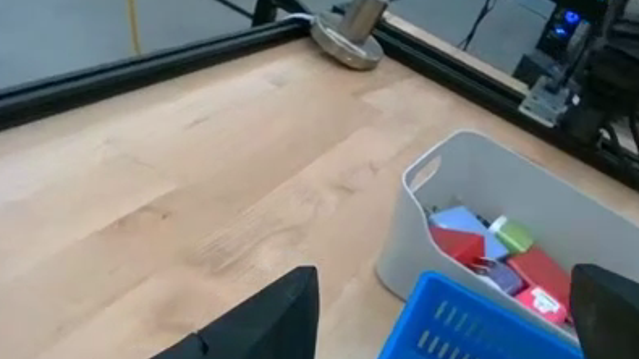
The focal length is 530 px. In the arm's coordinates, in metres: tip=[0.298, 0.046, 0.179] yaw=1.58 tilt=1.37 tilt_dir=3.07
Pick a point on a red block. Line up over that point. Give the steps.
Red block: at (460, 243)
Spot straight below the gripper: below the picture
Error right in the picture ≈ 0.087 m
Error up in the picture ≈ 0.203 m
Picture right, in the arm's axes = (cos(yaw), sin(yaw)) = (cos(1.58), sin(1.58)) = (-0.009, 1.000)
Picture up, in the arm's axes = (-sin(yaw), cos(yaw)) = (-1.000, -0.009)
Move = error right × picture right + error up × picture up = 0.087 × (-0.009, 1.000) + 0.203 × (-1.000, -0.009) = (-0.204, 0.085) m
New position = tip + move = (0.298, 0.046) + (-0.204, 0.085) = (0.094, 0.131) m
Distance to move = √((-0.204)² + 0.085²) = 0.221 m
Lined up to begin with (within 0.02 m)? 0.221 ≥ 0.02, so no
